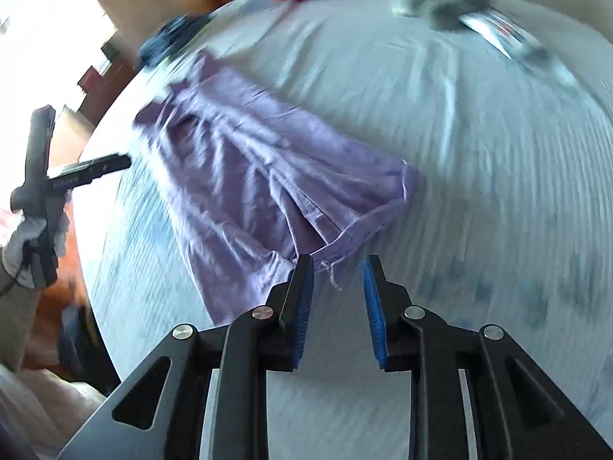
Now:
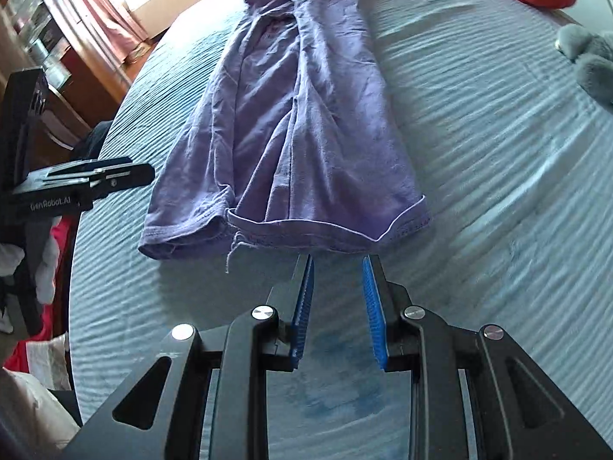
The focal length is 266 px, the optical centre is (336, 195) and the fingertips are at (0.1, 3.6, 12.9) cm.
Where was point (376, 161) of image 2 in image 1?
[358, 164]
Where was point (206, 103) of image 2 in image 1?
[186, 217]
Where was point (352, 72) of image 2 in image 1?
[289, 123]
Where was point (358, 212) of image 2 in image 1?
[376, 197]
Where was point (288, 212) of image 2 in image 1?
[338, 228]
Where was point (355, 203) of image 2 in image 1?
[372, 192]
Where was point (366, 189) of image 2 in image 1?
[370, 182]
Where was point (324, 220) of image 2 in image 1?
[365, 214]
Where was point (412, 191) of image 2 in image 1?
[394, 165]
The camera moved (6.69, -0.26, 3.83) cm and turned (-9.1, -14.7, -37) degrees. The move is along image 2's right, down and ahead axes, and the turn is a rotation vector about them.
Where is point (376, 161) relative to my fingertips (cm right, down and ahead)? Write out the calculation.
In image 1: (358, 164)
Lens distortion: small
Without the rotation = (358, 164) rotated by (9.1, 14.7, 37) degrees = (457, 164)
Shift in x = 457 - 376 = 81 px
Pixels from centre = 457 - 336 = 121 px
Depth = (focal length * move right - pixels from centre * move ahead) / shift = (266 * 6.69 - 121 * 3.83) / 81 = (1779.54 - 463.43) / 81 = 1316.11 / 81 = 16.2 cm
Right of the camera = (x - centre x) * depth / focal length = (376 - 336) * 16.2 / 266 = 2.4 cm
Down from the camera = (y - centre y) * depth / focal length = (161 - 195) * 16.2 / 266 = -2.1 cm
From the fingertips = (right, down, depth) - fingertips = (2.4, -2.1, 16.2) - (0.1, 3.6, 12.9) = (2.3, -5.7, 3.3) cm
If I closed now, would that point be between the fingertips? no
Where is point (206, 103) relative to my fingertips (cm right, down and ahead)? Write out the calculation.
In image 1: (186, 217)
Lens distortion: noticeable, but triangulation still works here
Without the rotation = (186, 217) rotated by (9.1, 14.7, 37) degrees = (288, 110)
Shift in x = 288 - 206 = 82 px
Pixels from centre = 288 - 336 = -48 px
Depth = (focal length * move right - pixels from centre * move ahead) / shift = (266 * 6.69 - (-48) * 3.83) / 82 = (1779.54 - (-183.84)) / 82 = 1963.38 / 82 = 23.9 cm
Right of the camera ≈ -13.4 cm
Down from the camera ≈ -9.5 cm
From the fingertips = (right, down, depth) - fingertips = (-13.4, -9.5, 23.9) - (0.1, 3.6, 12.9) = (-13.5, -13.1, 11.0) cm
If I closed now, would that point be between the fingertips? no
